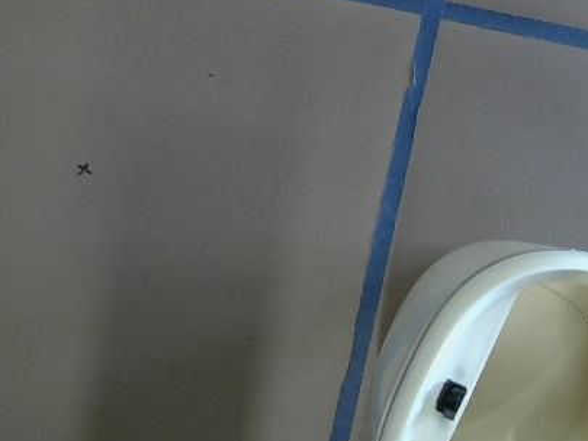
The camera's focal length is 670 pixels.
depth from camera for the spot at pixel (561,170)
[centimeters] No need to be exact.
35 centimeters
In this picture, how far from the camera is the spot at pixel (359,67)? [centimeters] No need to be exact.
36 centimeters
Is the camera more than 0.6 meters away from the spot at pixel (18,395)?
no
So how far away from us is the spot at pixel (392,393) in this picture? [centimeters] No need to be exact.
24 centimeters
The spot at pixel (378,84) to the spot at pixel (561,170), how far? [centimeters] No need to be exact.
11 centimeters
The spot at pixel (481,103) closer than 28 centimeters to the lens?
no
